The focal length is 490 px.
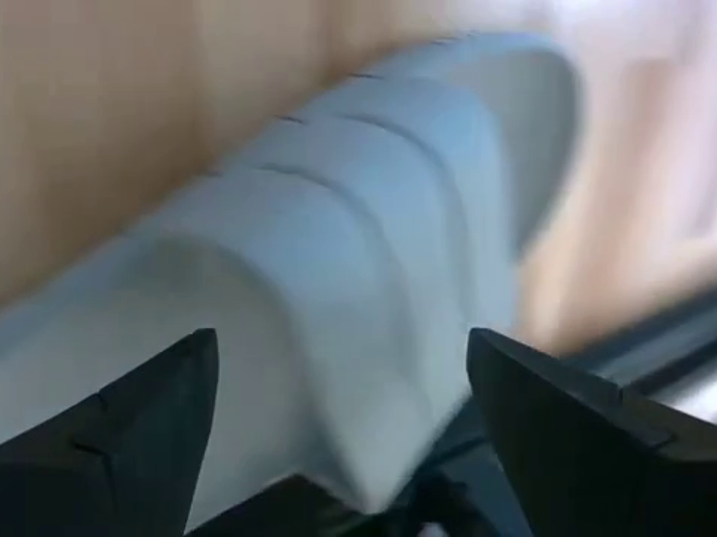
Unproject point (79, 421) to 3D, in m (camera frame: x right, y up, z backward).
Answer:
(-0.036, -0.020, -0.059)

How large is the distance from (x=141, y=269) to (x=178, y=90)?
46 mm

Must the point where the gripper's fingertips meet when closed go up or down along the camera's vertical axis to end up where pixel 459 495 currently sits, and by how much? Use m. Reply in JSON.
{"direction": "down", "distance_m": 0.070}

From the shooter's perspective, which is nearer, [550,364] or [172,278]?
[550,364]

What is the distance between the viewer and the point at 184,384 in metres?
0.077

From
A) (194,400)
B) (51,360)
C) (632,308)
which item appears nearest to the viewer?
(194,400)

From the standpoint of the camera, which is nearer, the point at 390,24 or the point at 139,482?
the point at 139,482

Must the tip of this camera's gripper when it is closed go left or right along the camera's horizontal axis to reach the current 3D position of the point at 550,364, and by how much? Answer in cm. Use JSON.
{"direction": "right", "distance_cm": 3.4}

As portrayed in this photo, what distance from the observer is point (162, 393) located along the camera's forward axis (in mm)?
69

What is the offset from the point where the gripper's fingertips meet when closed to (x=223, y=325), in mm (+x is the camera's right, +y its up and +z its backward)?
(-39, 2, -28)

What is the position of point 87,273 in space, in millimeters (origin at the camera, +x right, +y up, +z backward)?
(-68, -1, -115)

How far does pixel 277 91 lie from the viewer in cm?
13.3

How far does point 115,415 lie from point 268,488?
137 millimetres

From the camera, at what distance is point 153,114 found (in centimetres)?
11.7

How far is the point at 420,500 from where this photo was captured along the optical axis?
205mm

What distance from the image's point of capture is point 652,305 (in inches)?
12.18

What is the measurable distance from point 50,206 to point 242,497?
12.4 centimetres

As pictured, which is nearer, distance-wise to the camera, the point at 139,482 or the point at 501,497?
the point at 139,482

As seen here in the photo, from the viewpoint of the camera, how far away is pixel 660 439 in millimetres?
66

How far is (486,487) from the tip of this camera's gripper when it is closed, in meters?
0.117

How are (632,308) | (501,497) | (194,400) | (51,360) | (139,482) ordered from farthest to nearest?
(632,308)
(501,497)
(51,360)
(194,400)
(139,482)

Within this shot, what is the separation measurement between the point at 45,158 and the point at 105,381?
0.062m

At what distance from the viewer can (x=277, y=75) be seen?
0.429 feet

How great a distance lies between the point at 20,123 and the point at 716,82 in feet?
0.965

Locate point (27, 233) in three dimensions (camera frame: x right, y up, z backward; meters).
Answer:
(-0.081, 0.009, -0.110)

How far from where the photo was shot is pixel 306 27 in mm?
130

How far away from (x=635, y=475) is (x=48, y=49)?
0.433 feet
